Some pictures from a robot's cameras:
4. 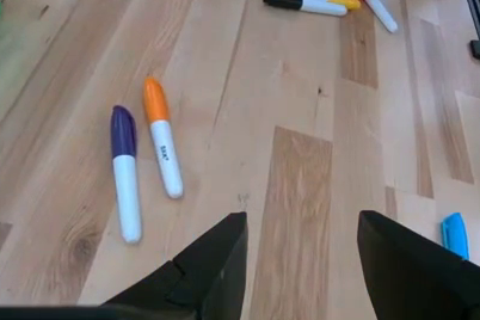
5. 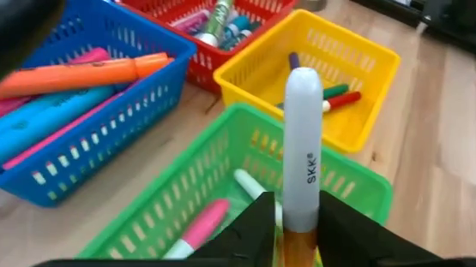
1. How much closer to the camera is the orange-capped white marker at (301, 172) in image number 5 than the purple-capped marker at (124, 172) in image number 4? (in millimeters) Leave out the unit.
137
